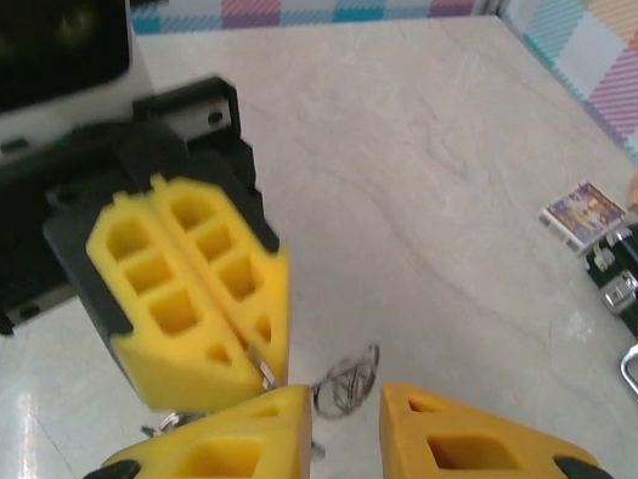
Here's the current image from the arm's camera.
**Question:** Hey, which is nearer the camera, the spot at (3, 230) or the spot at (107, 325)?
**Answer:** the spot at (107, 325)

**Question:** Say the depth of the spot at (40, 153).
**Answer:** 137 millimeters

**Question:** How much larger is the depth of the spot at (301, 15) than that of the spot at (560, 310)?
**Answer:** 286 millimeters

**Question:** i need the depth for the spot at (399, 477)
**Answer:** 66 millimeters

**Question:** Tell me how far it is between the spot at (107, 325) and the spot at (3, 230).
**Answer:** 48 millimeters

